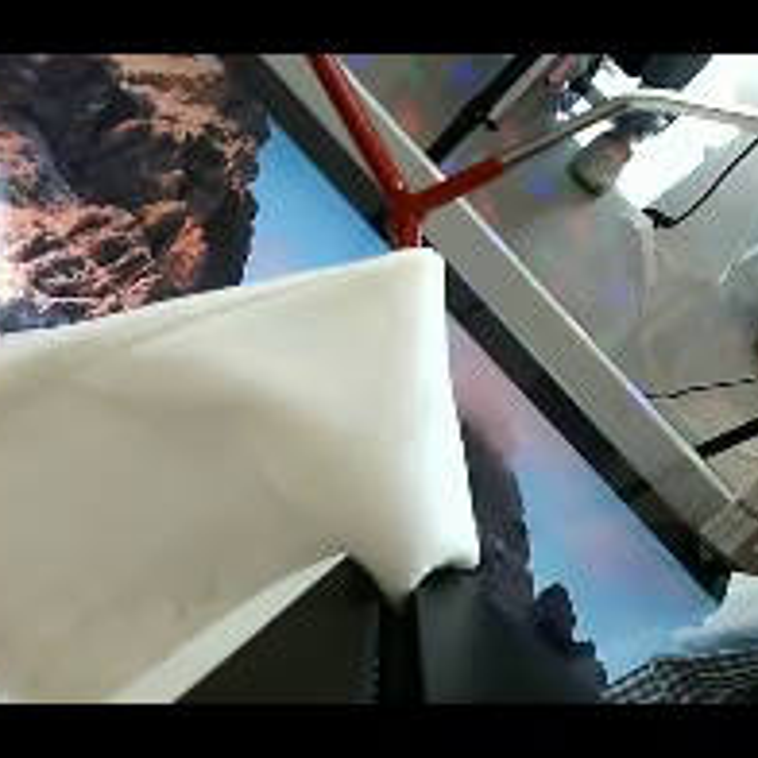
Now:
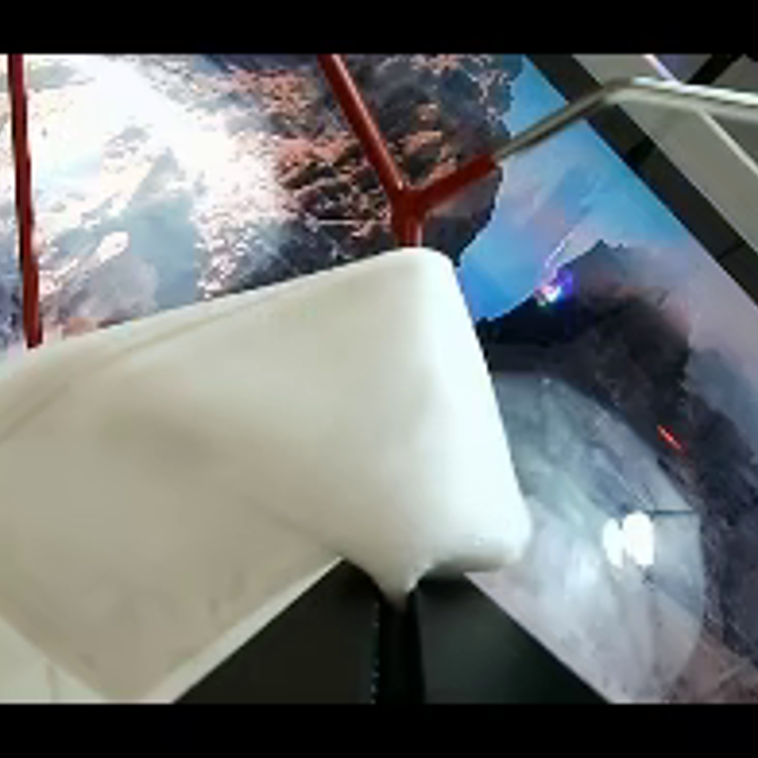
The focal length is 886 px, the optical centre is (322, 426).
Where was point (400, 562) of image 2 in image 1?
moved
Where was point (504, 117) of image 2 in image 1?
[251, 187]
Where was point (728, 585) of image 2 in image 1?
hidden
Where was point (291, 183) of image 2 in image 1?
[17, 257]
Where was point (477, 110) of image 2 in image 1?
[222, 179]
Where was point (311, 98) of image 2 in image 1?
[39, 162]
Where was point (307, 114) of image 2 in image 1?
[35, 179]
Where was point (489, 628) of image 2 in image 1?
on the gripper
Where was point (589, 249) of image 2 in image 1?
hidden
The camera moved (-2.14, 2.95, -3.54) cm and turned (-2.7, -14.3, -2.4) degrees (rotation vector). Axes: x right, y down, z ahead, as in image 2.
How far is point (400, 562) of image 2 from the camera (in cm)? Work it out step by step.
Match in image 1: it moved, so can't triangulate
Depth by eye ≈ 12.6 cm
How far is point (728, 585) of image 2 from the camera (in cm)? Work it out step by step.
Match in image 1: hidden, so can't triangulate
Depth by eye ≈ 61.8 cm
